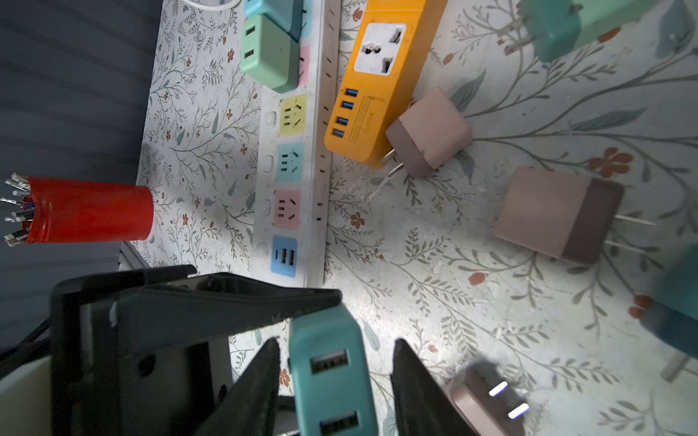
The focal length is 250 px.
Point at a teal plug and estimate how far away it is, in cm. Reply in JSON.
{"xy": [329, 362], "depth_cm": 8.1}
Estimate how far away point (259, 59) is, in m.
0.196
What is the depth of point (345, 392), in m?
0.079
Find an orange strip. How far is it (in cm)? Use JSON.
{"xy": [377, 75], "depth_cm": 18.6}
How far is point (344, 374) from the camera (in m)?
0.080
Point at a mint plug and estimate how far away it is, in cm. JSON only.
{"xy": [267, 53], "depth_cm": 20.1}
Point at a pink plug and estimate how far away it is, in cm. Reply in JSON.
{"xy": [430, 131], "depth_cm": 16.6}
